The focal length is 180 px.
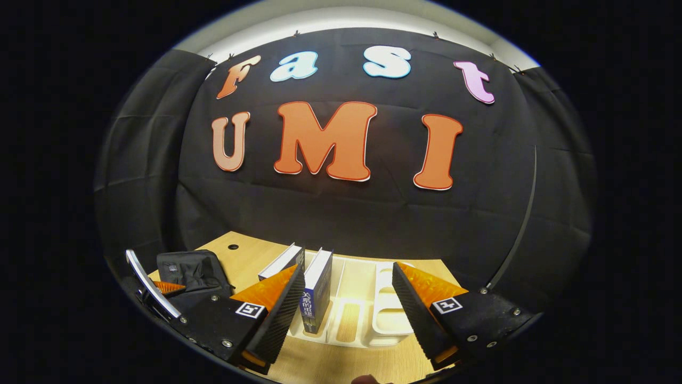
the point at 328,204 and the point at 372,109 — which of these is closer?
the point at 372,109

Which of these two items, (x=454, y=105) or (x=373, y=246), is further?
(x=373, y=246)

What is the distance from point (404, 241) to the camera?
63.7 cm

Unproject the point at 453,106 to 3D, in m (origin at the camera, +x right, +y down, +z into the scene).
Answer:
(0.391, -0.359, 0.423)

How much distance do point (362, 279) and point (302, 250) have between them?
0.595 ft

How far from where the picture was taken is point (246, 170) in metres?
0.654

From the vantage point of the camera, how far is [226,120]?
0.601m

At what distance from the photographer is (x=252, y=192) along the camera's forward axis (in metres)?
0.688

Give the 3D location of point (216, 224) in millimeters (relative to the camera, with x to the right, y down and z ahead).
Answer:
(-792, 199, 842)

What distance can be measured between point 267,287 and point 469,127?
708mm

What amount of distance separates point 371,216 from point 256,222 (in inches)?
21.35

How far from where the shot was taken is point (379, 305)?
10.21 inches

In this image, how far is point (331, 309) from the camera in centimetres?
36.6

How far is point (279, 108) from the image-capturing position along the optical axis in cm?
53.3

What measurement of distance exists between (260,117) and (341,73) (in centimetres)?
37.0

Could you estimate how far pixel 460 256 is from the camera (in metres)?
0.608

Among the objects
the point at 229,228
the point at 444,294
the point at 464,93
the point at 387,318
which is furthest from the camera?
the point at 229,228
